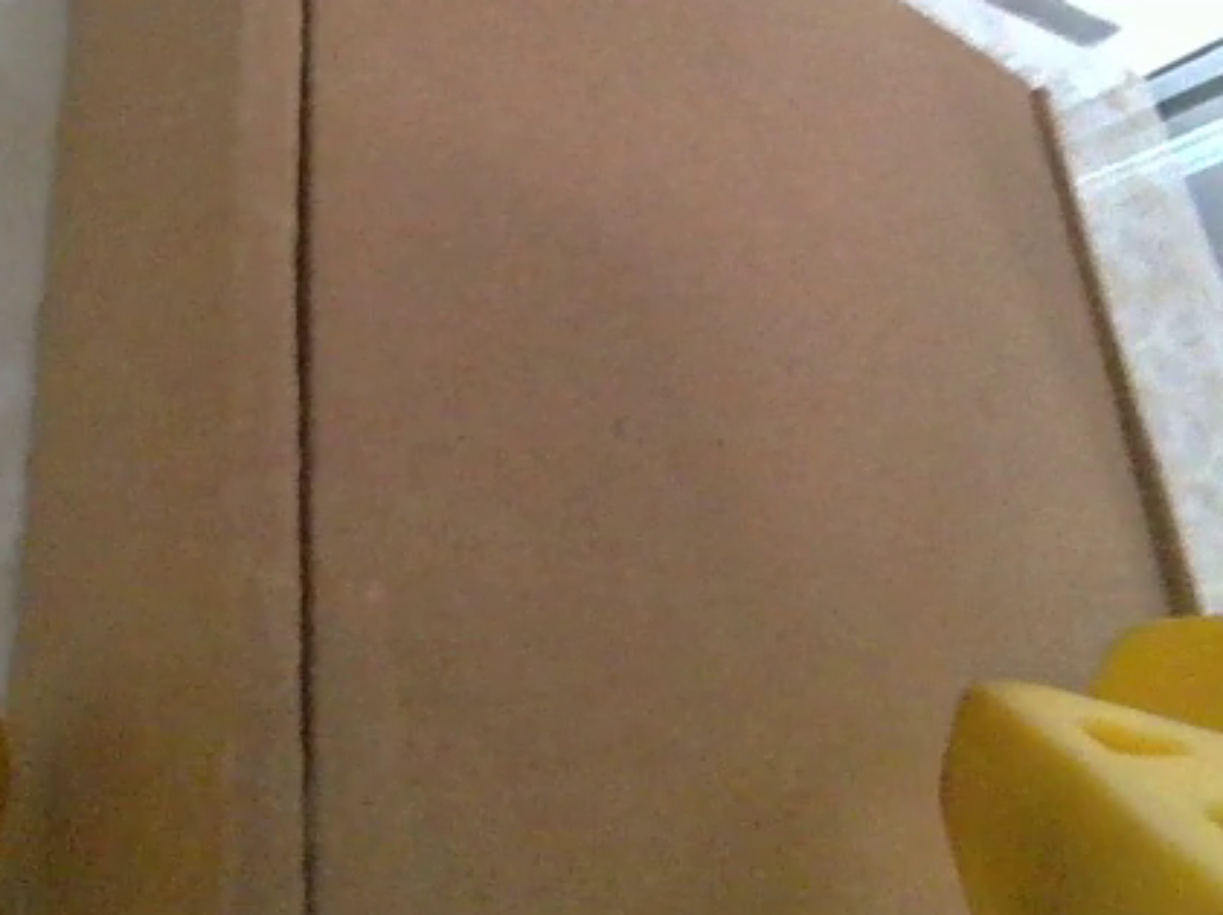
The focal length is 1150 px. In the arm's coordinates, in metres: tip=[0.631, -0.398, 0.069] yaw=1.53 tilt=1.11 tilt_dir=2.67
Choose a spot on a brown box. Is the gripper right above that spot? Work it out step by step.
Brown box: at (579, 411)
Going straight down, the gripper lands at: (475, 734)
Offset right in the picture ≈ 0.002 m
Offset up in the picture ≈ 0.025 m
Picture right, in the arm's axes = (cos(yaw), sin(yaw)) = (cos(1.53), sin(1.53)) = (0.041, 0.999)
Picture up, in the arm's axes = (-sin(yaw), cos(yaw)) = (-0.999, 0.041)
Move = offset right × picture right + offset up × picture up = 0.002 × (0.041, 0.999) + 0.025 × (-0.999, 0.041) = (-0.025, 0.003) m
Goal = tip + move = (0.631, -0.398) + (-0.025, 0.003) = (0.606, -0.395) m
Length of the move = √((-0.025)² + 0.003²) = 0.025 m
Lined up (within 0.02 m)? 0.025 ≥ 0.02, so no
